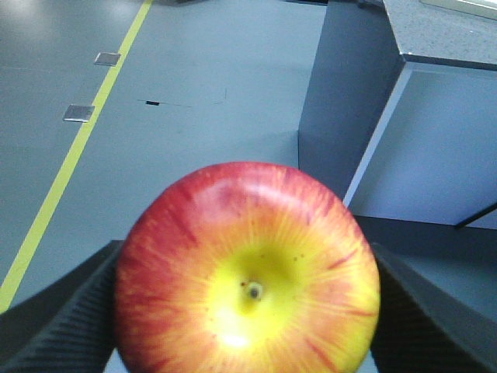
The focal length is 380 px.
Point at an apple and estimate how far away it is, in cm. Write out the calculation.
Location: (247, 271)
Edges: (116, 267), (376, 267)
Size in pixels = 376 - 116 = 260 px
Actual size ~ 7.0 cm
Distance = focal length * actual size / size in pixels = 380 * 7.0 / 260 = 10.2 cm
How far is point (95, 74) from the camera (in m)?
2.042
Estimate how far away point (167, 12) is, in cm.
248.5
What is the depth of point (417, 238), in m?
1.516
